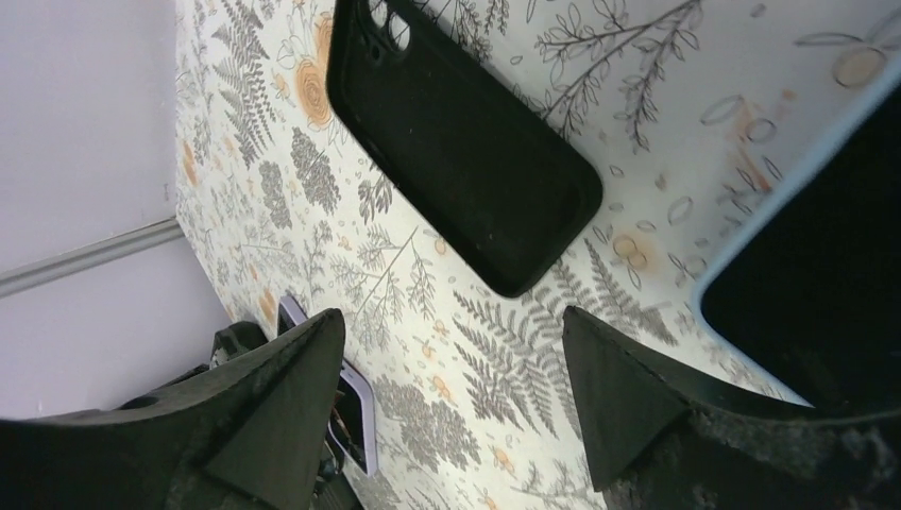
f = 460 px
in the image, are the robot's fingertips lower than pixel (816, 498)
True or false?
false

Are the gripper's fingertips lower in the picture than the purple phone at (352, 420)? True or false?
false

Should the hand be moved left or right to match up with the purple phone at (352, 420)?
left

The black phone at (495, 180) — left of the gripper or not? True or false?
false

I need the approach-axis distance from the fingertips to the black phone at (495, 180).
66 mm

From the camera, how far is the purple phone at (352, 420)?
439 mm

